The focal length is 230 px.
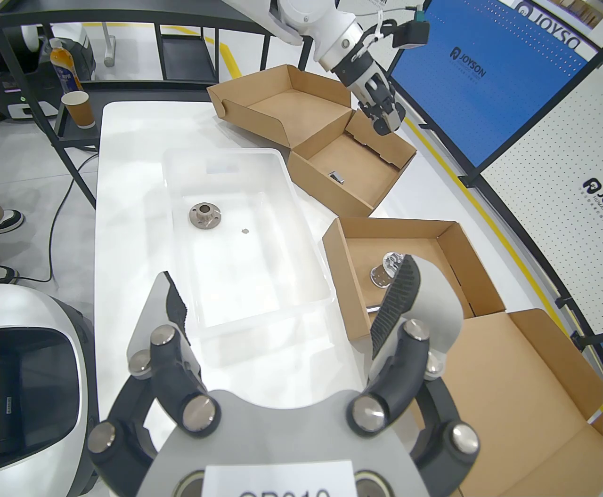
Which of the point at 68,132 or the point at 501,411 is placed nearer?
the point at 501,411

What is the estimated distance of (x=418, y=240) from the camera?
53.2 centimetres

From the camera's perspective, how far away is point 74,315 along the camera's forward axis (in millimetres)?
568

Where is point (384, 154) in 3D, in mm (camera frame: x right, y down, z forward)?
(258, -268, 654)

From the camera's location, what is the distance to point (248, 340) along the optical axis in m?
0.33

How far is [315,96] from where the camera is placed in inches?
26.27

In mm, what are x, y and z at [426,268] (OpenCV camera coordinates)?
(51, 9, 88)

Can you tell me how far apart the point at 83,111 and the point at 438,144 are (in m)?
2.16

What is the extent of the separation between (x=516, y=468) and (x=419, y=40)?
600 mm

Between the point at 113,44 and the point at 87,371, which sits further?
the point at 113,44

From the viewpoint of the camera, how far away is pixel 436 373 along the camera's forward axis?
0.241 ft

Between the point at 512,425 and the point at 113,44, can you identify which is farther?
the point at 113,44

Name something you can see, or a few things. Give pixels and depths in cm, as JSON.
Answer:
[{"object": "table", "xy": [132, 122], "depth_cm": 46.6}]

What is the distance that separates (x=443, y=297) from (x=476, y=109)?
2.06 metres

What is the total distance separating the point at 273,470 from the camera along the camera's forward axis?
0.05 m

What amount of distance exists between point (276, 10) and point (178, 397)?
0.45m

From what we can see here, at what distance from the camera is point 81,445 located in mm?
418

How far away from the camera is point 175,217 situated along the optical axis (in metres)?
0.39
